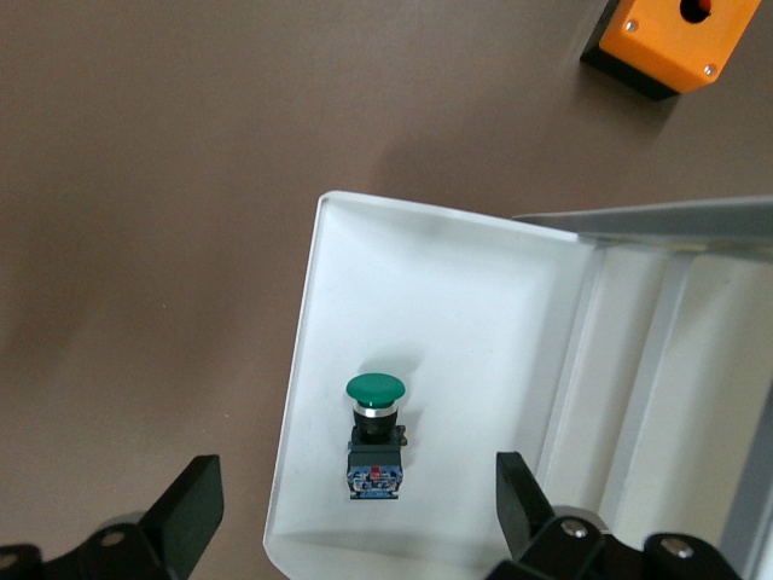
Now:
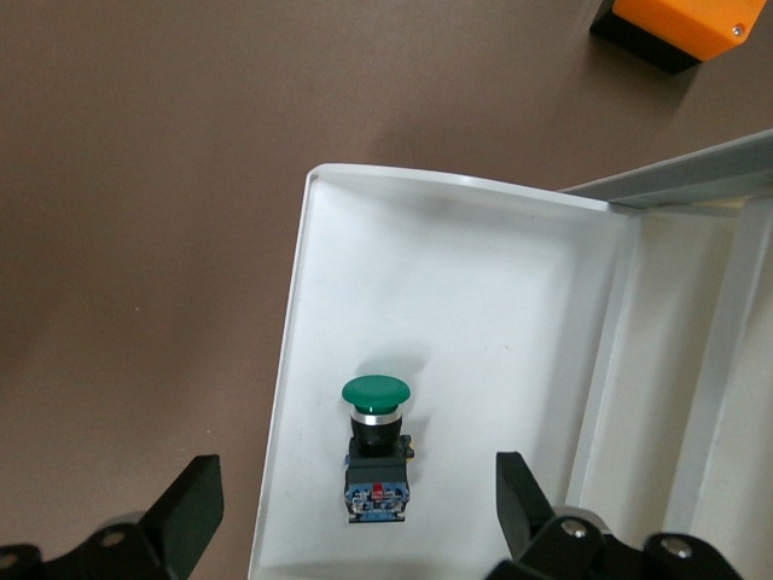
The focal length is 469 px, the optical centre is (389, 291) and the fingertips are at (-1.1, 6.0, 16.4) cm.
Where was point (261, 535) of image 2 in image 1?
[274, 507]
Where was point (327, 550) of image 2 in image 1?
[331, 521]
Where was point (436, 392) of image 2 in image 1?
[428, 388]
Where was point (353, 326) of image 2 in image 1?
[357, 330]
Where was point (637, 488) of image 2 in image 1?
[587, 479]
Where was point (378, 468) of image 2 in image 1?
[376, 453]
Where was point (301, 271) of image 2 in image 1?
[312, 282]
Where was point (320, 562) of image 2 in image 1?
[325, 532]
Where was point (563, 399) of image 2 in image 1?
[538, 399]
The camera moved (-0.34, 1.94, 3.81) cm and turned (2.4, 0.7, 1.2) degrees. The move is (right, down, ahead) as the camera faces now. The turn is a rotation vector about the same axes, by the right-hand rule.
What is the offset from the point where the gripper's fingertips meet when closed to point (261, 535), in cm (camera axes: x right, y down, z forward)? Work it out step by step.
Match in image 1: (274, 507)
Lens distortion: small
Without the rotation = (274, 507) rotated by (-2.4, -0.7, -1.2) degrees = (270, 535)
Parallax in x = 270 - 261 = 9 px, too small to triangulate
Estimated depth: about 28.5 cm
Right of the camera: about -7.9 cm
Down from the camera: about 15.0 cm
From the fingertips = (right, down, depth) - fingertips = (-7.9, 15.0, 28.5) - (-1.1, 6.0, 16.4) = (-6.8, 9.0, 12.1) cm
Between the fingers? no
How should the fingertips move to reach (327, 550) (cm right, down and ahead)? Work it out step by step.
Match in image 1: (331, 521)
Lens distortion: small
Without the rotation = (331, 521) rotated by (-2.4, -0.7, -1.2) degrees = (329, 548)
Parallax in x = 329 - 327 = 2 px, too small to triangulate
Estimated depth: about 29.3 cm
Right of the camera = (x - centre x) * depth / focal length = (327 - 389) * 29.3 / 469 = -3.9 cm
Down from the camera = (y - centre y) * depth / focal length = (550 - 291) * 29.3 / 469 = 16.2 cm
From the fingertips = (right, down, depth) - fingertips = (-3.9, 16.2, 29.3) - (-1.1, 6.0, 16.4) = (-2.8, 10.2, 12.9) cm
Between the fingers? no
